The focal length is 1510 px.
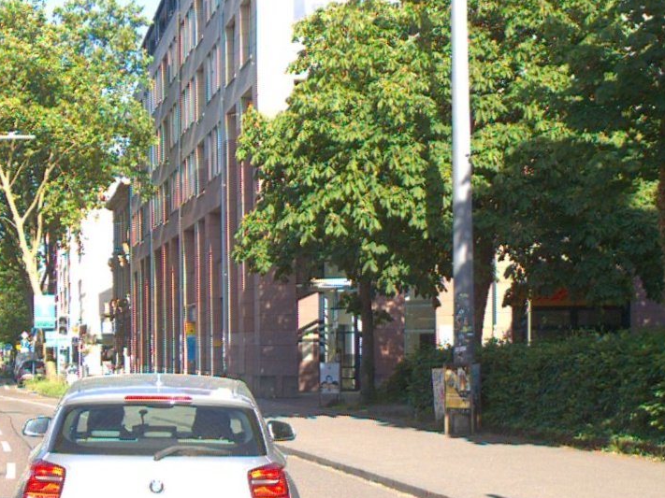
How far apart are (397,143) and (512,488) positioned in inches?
529

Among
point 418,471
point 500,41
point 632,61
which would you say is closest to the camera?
point 418,471

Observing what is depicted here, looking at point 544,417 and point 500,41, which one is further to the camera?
point 500,41

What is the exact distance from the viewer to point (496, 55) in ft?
102

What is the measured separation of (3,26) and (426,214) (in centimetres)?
4856

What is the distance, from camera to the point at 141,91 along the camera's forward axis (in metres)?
77.4

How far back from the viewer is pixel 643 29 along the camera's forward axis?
83.2 feet

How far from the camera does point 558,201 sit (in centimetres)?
3021

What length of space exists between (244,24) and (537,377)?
32.6 metres

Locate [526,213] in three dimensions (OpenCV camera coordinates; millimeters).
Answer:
(3843, -670, 30971)

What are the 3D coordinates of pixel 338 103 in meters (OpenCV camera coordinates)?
(0.10, -2.68, 29.64)

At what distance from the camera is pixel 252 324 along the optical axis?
5590 cm

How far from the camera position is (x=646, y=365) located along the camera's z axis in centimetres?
2232

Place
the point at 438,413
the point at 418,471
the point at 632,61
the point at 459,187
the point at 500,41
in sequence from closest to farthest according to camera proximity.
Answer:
the point at 418,471 < the point at 632,61 < the point at 459,187 < the point at 438,413 < the point at 500,41

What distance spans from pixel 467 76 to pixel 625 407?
31.9 ft

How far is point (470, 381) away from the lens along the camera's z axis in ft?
91.4

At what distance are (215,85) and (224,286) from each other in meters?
8.24

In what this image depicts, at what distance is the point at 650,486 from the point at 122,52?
62.5m

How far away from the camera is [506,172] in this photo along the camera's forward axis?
3041 cm

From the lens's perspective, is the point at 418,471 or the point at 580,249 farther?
the point at 580,249

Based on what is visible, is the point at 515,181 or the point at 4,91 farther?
the point at 4,91

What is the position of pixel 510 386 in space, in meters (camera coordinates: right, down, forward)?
(3.19, 2.38, 27.68)

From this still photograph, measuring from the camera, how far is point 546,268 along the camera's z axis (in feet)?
99.4
